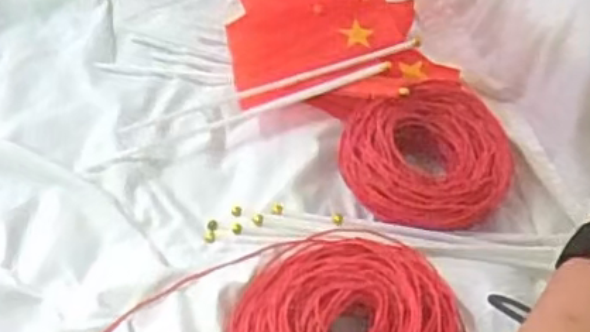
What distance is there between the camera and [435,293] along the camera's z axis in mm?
597

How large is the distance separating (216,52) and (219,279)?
0.282 metres

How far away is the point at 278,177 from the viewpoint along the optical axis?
712 millimetres

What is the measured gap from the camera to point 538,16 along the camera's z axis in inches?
28.55

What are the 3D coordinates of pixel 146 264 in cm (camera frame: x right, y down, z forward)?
(-11.8, 8.0, 67.0)

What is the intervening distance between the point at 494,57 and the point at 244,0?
0.249 metres

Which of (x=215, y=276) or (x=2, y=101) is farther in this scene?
(x=2, y=101)

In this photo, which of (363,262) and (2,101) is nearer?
(363,262)

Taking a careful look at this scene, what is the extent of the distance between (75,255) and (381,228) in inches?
9.87

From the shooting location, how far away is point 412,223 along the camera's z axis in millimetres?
655

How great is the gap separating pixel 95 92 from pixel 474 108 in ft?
1.163

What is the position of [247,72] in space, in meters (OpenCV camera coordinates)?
(-0.041, -0.084, 0.753)

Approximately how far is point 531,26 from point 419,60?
0.357 ft

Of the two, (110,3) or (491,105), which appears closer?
(491,105)

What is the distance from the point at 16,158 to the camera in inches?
28.69

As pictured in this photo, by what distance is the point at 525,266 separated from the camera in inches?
25.63

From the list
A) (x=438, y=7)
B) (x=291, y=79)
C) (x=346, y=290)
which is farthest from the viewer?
(x=438, y=7)

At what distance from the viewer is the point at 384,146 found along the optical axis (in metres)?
0.679

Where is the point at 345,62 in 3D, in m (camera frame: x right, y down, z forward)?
(0.046, -0.094, 0.741)

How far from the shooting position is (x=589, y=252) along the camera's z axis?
14.71 inches

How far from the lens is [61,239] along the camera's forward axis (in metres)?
0.699

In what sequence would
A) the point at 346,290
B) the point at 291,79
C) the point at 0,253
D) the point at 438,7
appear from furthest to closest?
the point at 438,7 → the point at 291,79 → the point at 0,253 → the point at 346,290

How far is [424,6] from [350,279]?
0.398 m
